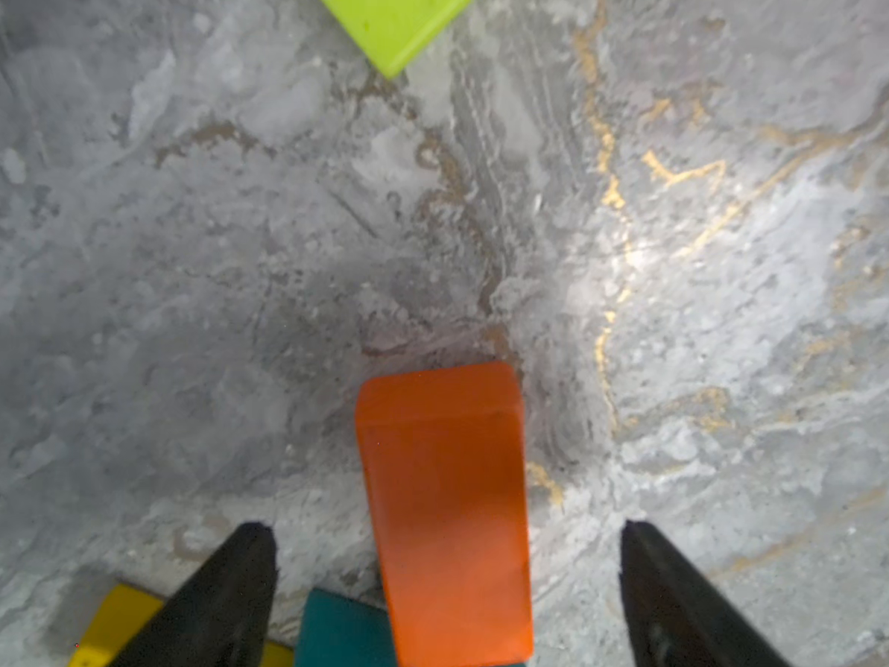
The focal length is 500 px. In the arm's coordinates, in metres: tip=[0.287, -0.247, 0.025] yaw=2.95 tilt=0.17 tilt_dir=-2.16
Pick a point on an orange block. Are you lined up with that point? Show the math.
Orange block: at (443, 465)
Spot straight below the gripper: (450, 552)
Gap right in the picture ≈ -0.002 m
Gap up in the picture ≈ 0.021 m
Picture right, in the arm's axes = (cos(yaw), sin(yaw)) = (cos(2.95), sin(2.95)) = (-0.982, 0.190)
Picture up, in the arm's axes = (-sin(yaw), cos(yaw)) = (-0.190, -0.982)
Move = gap right · picture right + gap up · picture up = -0.002 · (-0.982, 0.190) + 0.021 · (-0.190, -0.982) = (-0.002, -0.021) m
Target = tip + move = (0.287, -0.247) + (-0.002, -0.021) = (0.285, -0.268) m
Distance to move = √((-0.002)² + (-0.021)²) = 0.021 m
Lined up (within 0.02 m)? 0.021 ≥ 0.02, so no
